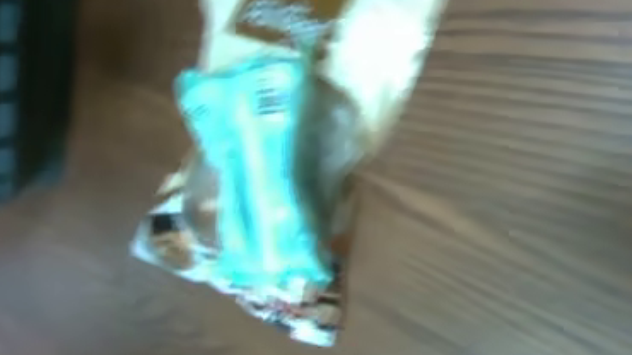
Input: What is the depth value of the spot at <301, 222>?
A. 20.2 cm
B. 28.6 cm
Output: B.
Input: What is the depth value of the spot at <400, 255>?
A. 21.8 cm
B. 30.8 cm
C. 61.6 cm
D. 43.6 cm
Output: B.
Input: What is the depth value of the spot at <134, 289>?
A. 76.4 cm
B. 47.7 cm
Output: B.
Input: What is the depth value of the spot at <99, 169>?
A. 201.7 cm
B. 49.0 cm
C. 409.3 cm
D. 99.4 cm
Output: B.
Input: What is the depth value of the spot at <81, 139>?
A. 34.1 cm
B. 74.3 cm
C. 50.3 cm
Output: C.
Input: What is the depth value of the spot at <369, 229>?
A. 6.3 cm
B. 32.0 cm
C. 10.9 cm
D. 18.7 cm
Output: B.
